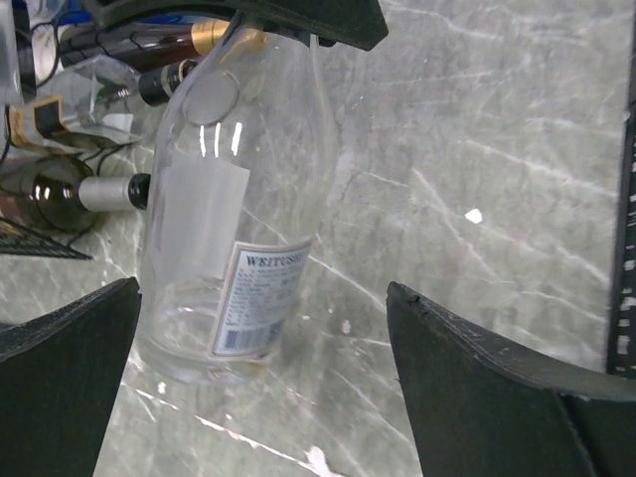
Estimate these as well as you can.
the point at (295, 183) camera depth = 20 centimeters
closest between the point at (274, 172) and the point at (46, 371) = the point at (46, 371)
distant one of the point at (423, 320), the point at (227, 177) = the point at (227, 177)
viewer distance to the point at (41, 328) = 9 centimeters
camera depth of the point at (387, 283) = 28 centimeters
